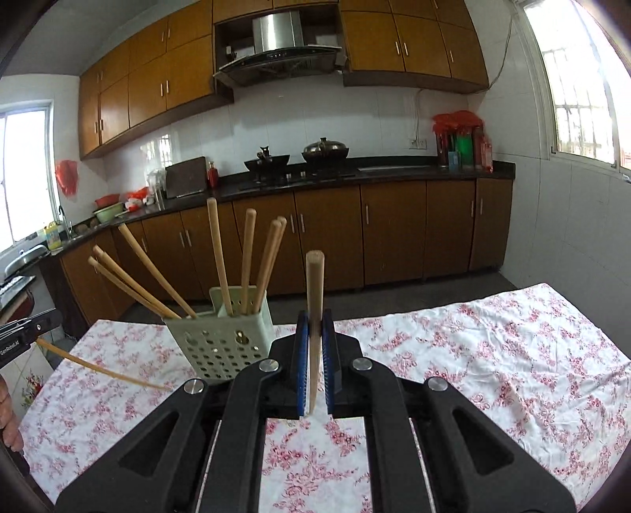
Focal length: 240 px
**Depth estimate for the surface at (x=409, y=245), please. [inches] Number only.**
55.9

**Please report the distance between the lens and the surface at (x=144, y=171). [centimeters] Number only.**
174.7

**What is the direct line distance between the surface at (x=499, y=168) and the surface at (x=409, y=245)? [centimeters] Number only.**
94.6

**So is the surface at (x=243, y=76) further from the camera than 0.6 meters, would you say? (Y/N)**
Y

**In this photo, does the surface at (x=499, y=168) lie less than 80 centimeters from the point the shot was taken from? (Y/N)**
N

